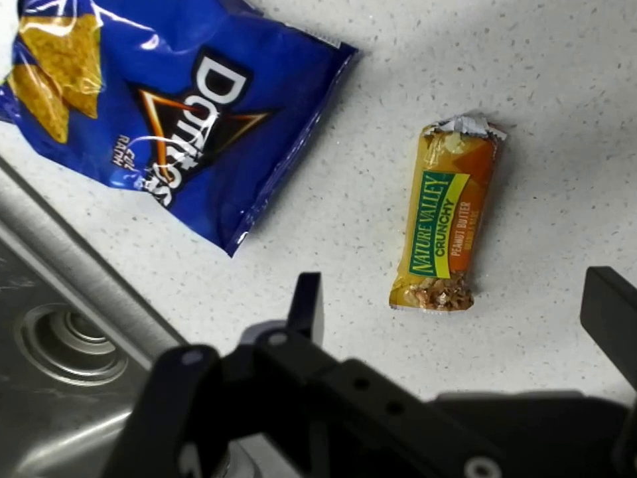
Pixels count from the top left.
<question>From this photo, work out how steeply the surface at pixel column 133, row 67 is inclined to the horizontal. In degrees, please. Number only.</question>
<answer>16</answer>
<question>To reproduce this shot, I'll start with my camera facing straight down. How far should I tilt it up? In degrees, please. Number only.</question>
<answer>31</answer>
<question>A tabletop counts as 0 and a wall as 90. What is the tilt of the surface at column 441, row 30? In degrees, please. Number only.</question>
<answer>0</answer>
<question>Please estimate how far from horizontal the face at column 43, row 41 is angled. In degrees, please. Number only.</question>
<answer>9</answer>
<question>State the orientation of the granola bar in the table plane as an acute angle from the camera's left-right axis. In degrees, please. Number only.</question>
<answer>89</answer>
